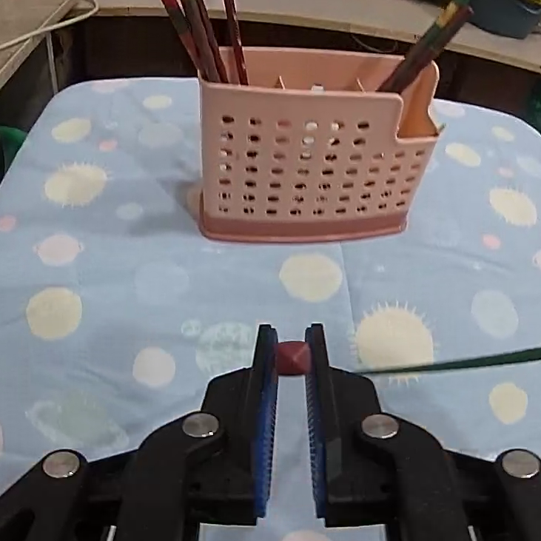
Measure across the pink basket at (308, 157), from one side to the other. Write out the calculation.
True span ≈ 15.6 cm
Opposite edges: (319, 50), (319, 240)
Span in the image = 240 - 50 = 190 px
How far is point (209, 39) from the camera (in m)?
0.257
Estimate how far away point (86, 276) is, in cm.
32.8
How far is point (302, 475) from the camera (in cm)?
24.8
